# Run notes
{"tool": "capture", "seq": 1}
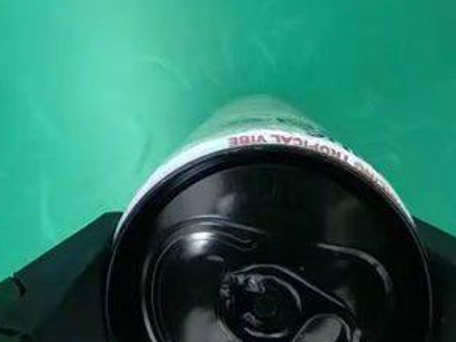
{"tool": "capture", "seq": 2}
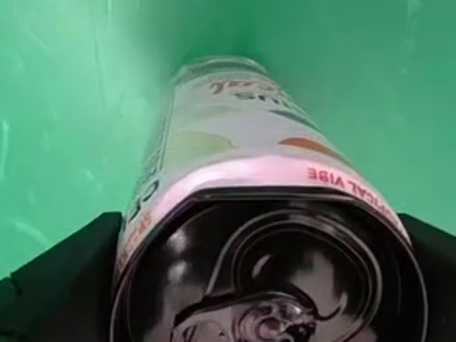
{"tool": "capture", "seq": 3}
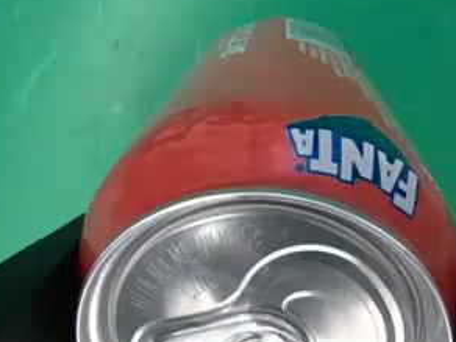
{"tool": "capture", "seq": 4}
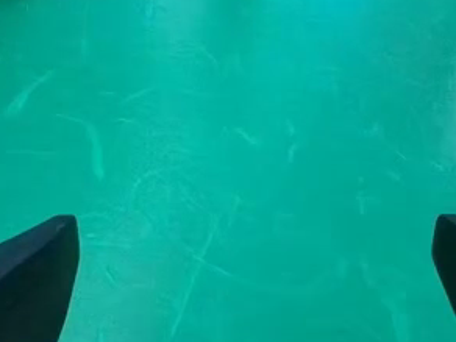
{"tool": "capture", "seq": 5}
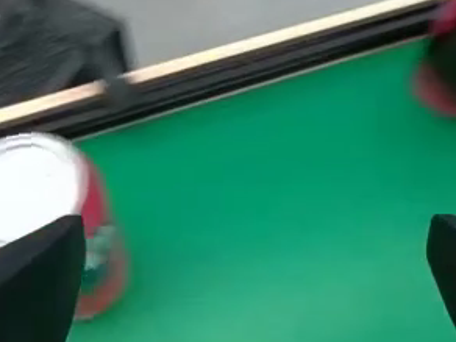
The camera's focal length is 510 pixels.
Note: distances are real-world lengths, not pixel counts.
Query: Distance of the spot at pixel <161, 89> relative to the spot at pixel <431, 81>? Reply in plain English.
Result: It comes to 20.0 cm.
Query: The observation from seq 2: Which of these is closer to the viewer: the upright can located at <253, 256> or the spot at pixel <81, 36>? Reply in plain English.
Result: The upright can located at <253, 256>, I think.
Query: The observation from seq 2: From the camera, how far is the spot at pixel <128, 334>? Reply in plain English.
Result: 8.5 cm.
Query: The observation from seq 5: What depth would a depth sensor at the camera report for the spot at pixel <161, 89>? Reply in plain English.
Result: 38.5 cm.
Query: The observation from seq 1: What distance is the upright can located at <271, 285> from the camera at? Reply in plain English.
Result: Depth: 8.5 cm.
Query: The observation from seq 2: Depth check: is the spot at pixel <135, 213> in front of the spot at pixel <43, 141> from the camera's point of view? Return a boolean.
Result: True
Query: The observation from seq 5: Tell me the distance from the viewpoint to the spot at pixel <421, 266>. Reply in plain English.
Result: Approximately 34.3 cm.
